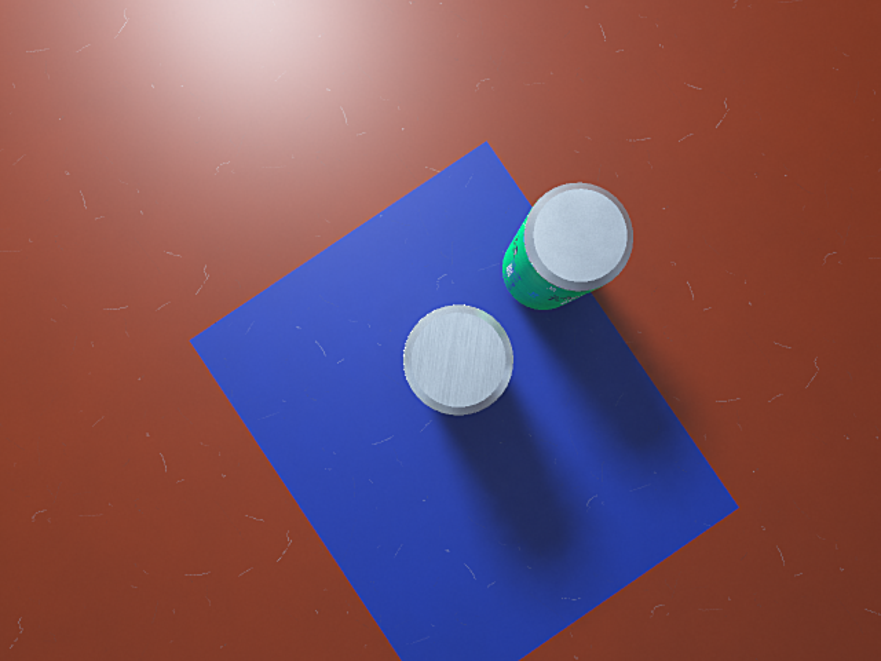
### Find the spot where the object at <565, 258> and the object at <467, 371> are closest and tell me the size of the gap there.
30 mm

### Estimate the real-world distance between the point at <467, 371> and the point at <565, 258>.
72 mm

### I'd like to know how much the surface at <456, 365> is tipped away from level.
0 degrees

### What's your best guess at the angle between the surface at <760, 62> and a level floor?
0 degrees

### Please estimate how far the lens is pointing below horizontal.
87 degrees

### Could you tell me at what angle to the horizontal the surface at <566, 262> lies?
0 degrees

